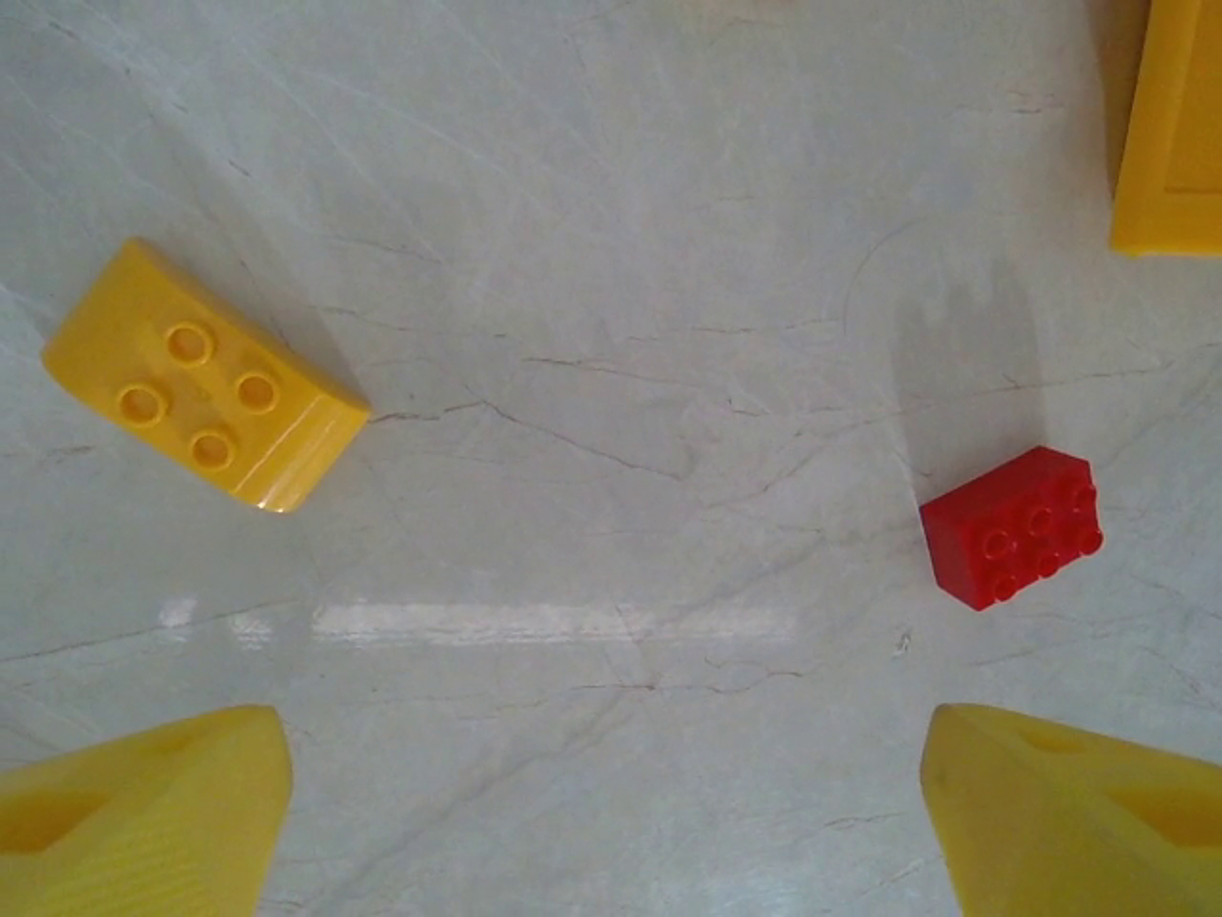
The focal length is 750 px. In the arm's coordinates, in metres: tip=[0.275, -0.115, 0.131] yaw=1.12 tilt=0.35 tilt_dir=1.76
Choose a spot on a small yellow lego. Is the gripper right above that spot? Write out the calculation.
Small yellow lego: at (155, 352)
Where the gripper would land: (482, 492)
Gap right in the image ≈ -0.068 m
Gap up in the image ≈ 0.042 m
Image right, in the arm's axes = (cos(yaw), sin(yaw)) = (cos(1.12), sin(1.12)) = (0.436, 0.900)
Image up, in the arm's axes = (-sin(yaw), cos(yaw)) = (-0.900, 0.436)
Move = gap right × image right + gap up × image up = -0.068 × (0.436, 0.900) + 0.042 × (-0.900, 0.436) = (-0.067, -0.043) m
Target = tip + move = (0.275, -0.115) + (-0.067, -0.043) = (0.208, -0.158) m
Length of the move = √((-0.067)² + (-0.043)²) = 0.080 m
Lined up (within 0.02 m)? 0.080 ≥ 0.02, so no
